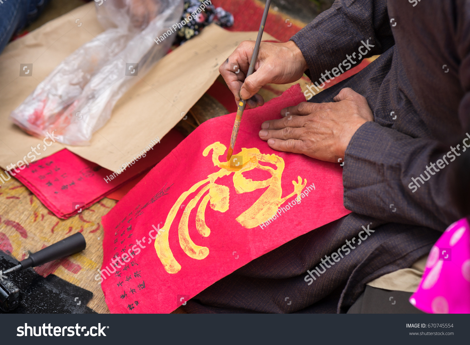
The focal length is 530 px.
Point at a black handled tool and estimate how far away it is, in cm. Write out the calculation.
Pixel: (53, 252)
Edge pixels: (3, 272), (84, 239)
Size in the image = √((84 − 3)² + (272 − 239)²) = 87 px
Actual size ≈ 13.0 cm
Depth = focal length × actual size / size in the image = 530 × 13.0 / 87 = 79.2 cm
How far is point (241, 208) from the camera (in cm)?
69.1
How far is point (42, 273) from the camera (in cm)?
78.8
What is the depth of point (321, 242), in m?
0.680
